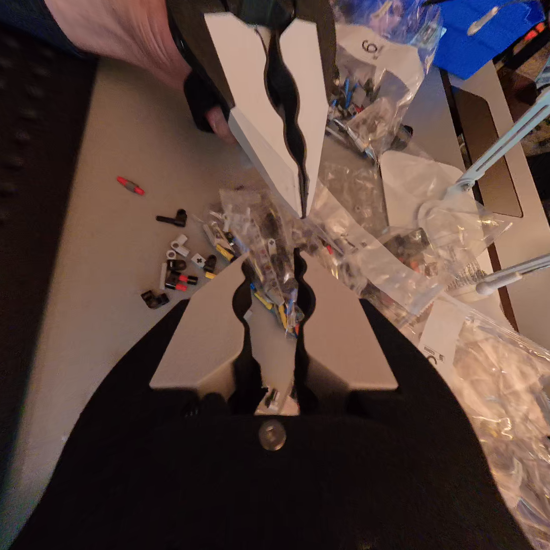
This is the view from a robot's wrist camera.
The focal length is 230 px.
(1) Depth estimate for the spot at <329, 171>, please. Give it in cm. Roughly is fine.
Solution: 27 cm
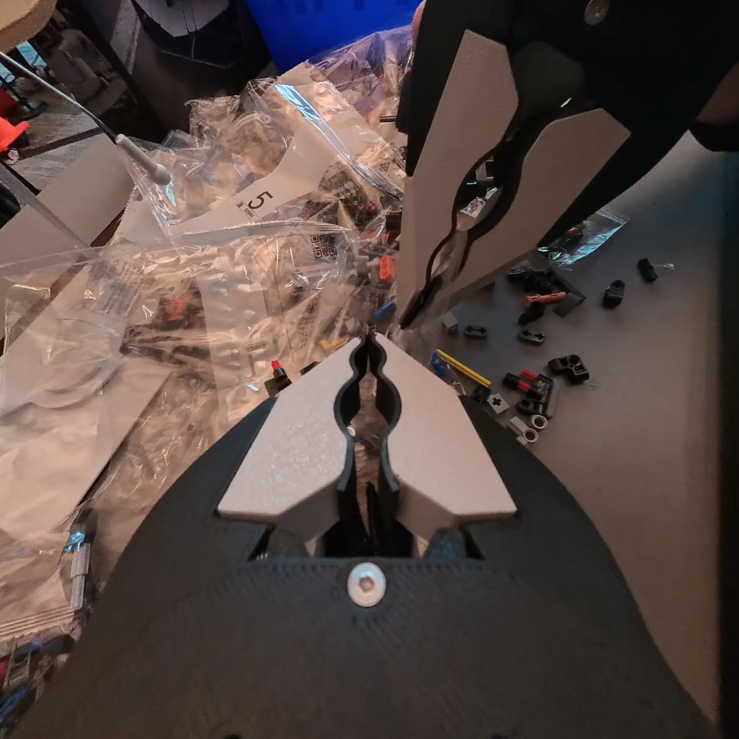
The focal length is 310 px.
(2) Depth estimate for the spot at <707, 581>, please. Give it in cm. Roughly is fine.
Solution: 13 cm
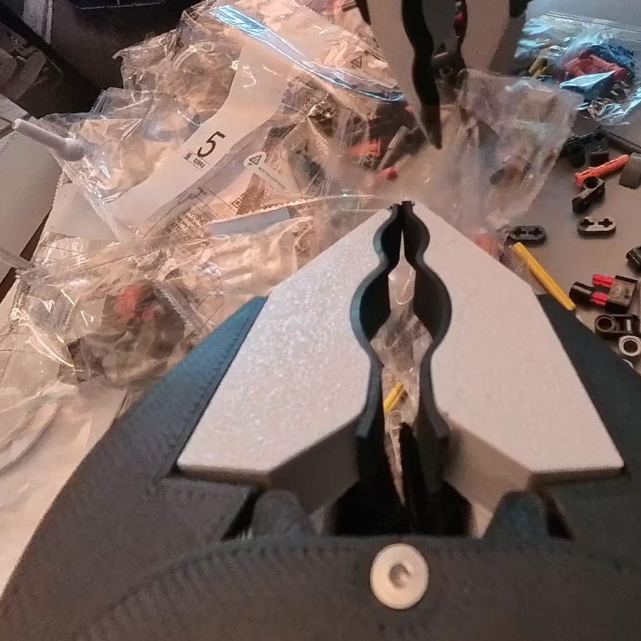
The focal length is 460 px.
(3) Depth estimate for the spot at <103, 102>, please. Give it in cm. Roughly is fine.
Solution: 38 cm
